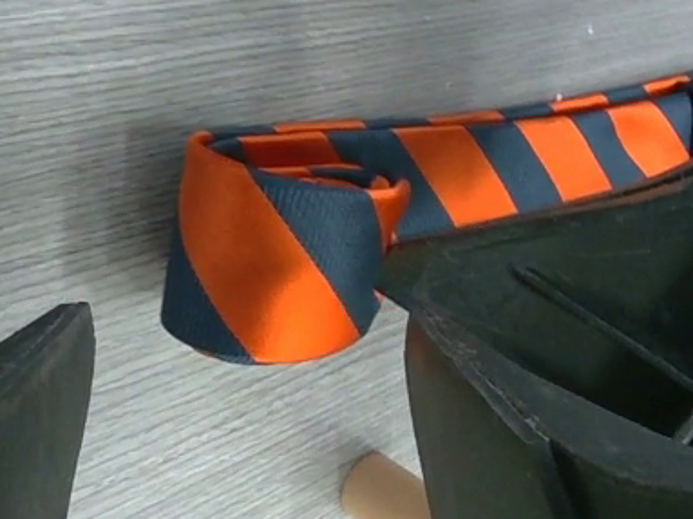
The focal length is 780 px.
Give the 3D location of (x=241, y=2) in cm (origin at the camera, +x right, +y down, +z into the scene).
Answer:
(-2.7, -6.5, 19.4)

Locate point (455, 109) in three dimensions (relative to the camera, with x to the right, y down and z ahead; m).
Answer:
(0.035, -0.049, 0.258)

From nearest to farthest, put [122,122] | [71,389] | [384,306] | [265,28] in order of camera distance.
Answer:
1. [71,389]
2. [122,122]
3. [265,28]
4. [384,306]

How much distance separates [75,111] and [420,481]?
0.165 m

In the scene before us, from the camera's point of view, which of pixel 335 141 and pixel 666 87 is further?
pixel 666 87

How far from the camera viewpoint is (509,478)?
0.302ft

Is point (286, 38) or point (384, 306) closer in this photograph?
point (286, 38)

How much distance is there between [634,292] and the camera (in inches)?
7.30

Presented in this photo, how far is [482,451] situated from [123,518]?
142mm

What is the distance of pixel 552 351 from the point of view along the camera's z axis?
0.193m

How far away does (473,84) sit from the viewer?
26.0 centimetres

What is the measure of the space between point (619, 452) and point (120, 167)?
0.137 m

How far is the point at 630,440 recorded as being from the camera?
86mm

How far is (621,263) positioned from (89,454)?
139 mm

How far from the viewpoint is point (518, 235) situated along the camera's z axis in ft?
0.628

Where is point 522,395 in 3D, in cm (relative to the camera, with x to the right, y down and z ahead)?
(2.1, 1.7, 10.0)

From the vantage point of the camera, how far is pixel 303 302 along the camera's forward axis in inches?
7.01

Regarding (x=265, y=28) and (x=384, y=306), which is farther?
(x=384, y=306)

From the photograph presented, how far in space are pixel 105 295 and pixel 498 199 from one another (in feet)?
0.438

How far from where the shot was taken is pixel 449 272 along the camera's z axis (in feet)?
0.646

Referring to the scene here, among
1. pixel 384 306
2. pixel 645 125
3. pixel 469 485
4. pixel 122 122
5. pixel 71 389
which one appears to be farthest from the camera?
pixel 645 125

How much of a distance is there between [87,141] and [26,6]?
0.109 feet

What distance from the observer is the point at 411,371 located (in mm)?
143
